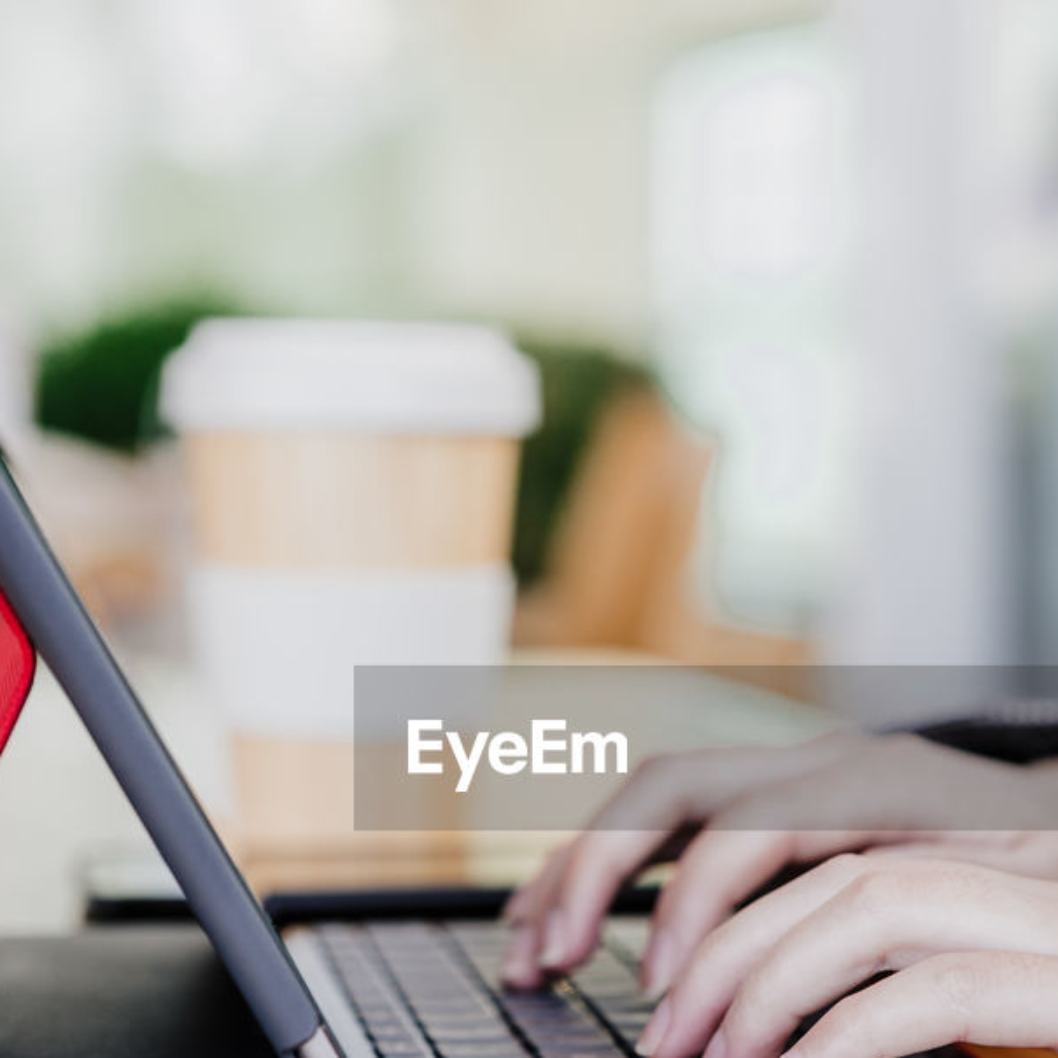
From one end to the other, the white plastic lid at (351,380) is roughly 3.3 inches.
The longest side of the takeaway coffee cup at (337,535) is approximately 4.9 inches.
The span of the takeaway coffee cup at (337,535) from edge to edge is 2.9 inches.
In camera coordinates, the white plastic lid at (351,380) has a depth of 27.3 inches.
